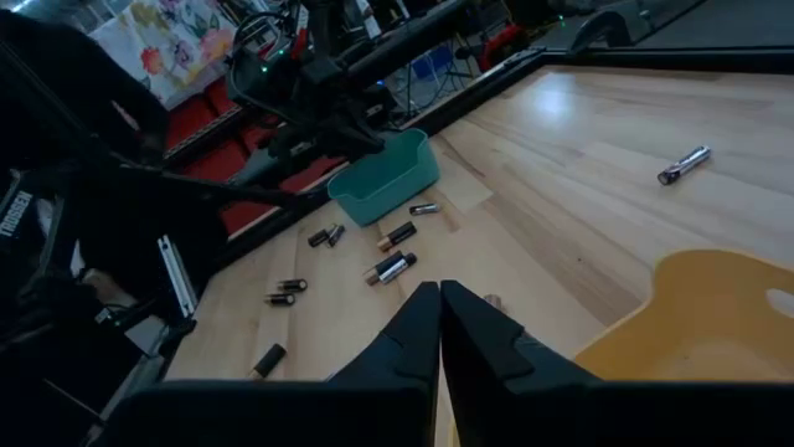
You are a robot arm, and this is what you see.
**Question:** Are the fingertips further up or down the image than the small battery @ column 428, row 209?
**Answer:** Down.

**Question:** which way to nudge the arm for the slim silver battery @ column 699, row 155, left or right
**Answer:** right

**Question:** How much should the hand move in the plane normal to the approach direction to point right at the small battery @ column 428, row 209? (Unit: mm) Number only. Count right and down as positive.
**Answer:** 22, 95

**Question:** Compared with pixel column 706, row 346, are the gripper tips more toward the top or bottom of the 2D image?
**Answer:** Top.

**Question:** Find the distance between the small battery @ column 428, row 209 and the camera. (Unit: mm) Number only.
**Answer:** 485

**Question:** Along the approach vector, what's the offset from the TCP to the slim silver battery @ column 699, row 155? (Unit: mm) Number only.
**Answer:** 216

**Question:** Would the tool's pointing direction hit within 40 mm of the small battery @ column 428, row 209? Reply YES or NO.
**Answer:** NO.

